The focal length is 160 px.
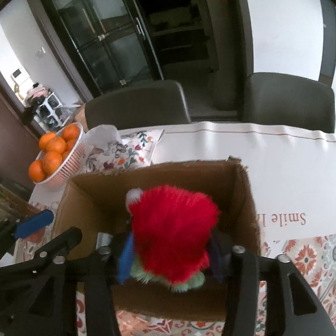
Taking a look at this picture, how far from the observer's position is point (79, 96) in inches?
53.14

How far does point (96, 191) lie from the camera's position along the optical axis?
232mm

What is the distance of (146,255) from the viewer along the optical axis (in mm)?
89

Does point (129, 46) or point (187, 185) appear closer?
point (187, 185)

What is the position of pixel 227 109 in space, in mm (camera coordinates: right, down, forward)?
(602, -602, 1480)

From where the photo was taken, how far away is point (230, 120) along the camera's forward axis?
4.533 feet

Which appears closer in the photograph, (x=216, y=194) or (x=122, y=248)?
(x=122, y=248)

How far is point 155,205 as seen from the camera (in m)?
0.102

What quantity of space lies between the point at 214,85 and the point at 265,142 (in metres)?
1.228

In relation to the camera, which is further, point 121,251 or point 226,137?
point 226,137

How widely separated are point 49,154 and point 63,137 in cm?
12.5

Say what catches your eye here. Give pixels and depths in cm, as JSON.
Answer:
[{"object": "red-green fluffy toy", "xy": [171, 232], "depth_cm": 8.8}]

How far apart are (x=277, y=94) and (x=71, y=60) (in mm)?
1646

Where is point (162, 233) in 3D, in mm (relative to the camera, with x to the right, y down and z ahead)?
(-3, 39, 89)

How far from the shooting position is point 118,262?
0.068 m

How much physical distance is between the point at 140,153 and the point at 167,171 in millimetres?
181

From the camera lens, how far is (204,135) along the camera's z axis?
39.0 cm

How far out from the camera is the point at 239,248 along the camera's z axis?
0.073 meters
